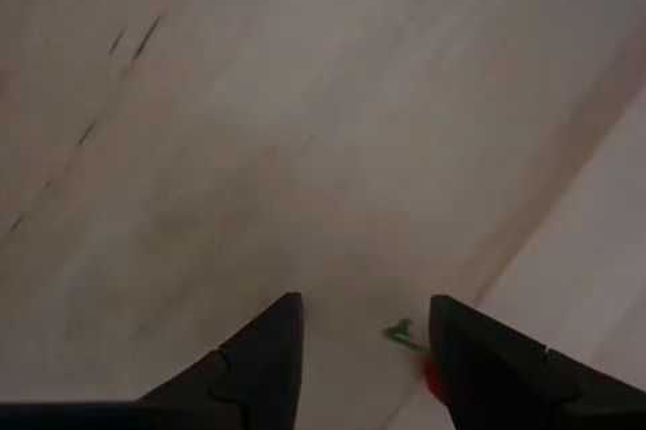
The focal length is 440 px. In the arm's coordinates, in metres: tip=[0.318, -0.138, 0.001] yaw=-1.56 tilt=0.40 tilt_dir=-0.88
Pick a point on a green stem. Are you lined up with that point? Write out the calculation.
Green stem: pixel (403, 334)
Going straight down, the gripper lands at: (353, 309)
Offset right in the image ≈ 0.015 m
Offset up in the image ≈ -0.008 m
Image right, in the arm's axes = (cos(yaw), sin(yaw)) = (cos(-1.56), sin(-1.56)) = (0.011, -1.000)
Image up, in the arm's axes = (-sin(yaw), cos(yaw)) = (1.000, 0.011)
Move = offset right × image right + offset up × image up = 0.015 × (0.011, -1.000) + (-0.008) × (1.000, 0.011) = (-0.008, -0.015) m
Target = tip + move = (0.318, -0.138) + (-0.008, -0.015) = (0.310, -0.153) m
Length of the move = √((-0.008)² + (-0.015)²) = 0.017 m
Lined up (within 0.02 m)? 0.017 < 0.02, so yes
